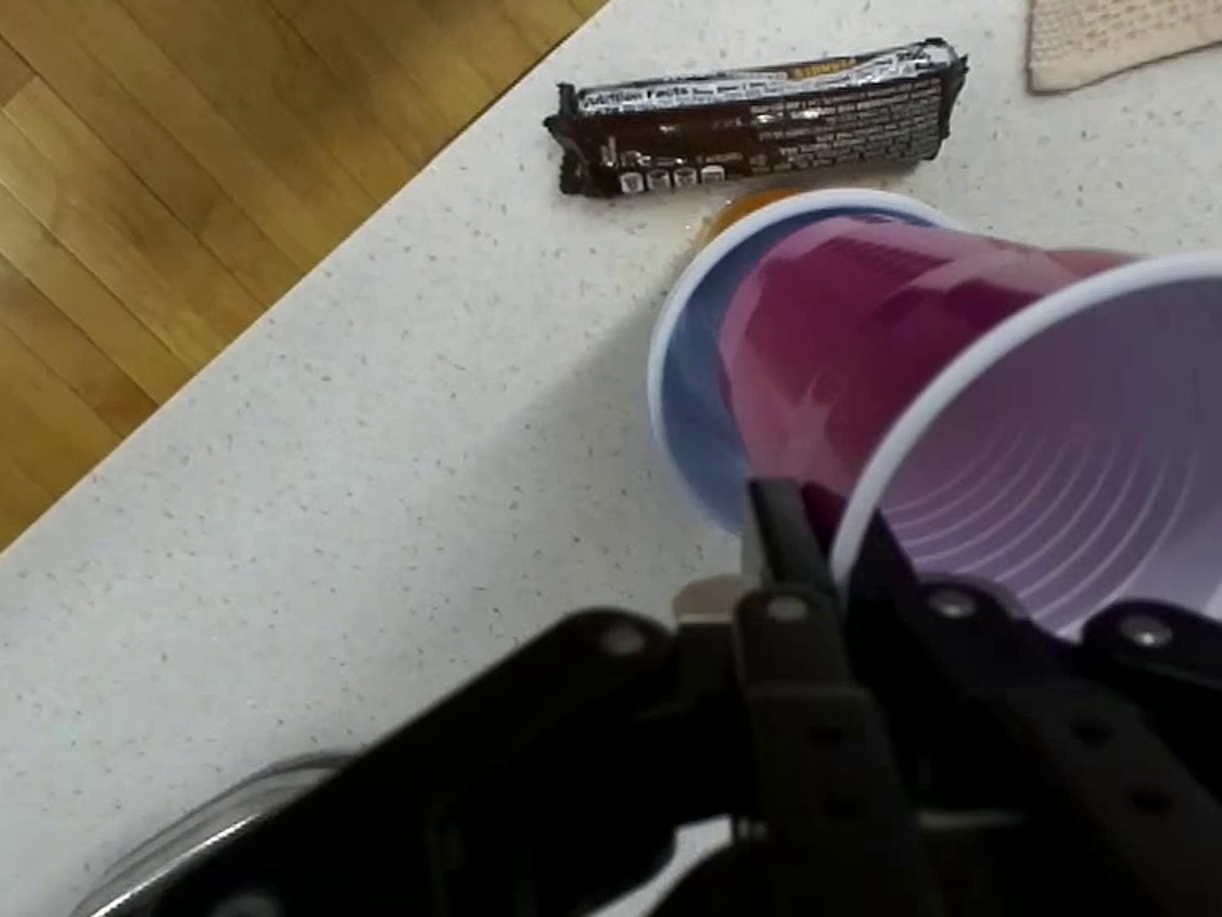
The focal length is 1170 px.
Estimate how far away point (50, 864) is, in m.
0.496
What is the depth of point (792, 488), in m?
0.162
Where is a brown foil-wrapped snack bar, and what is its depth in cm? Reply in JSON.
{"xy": [658, 135], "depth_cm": 36.0}
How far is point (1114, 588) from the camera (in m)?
0.211
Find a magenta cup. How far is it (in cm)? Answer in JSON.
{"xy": [1120, 426], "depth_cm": 21.4}
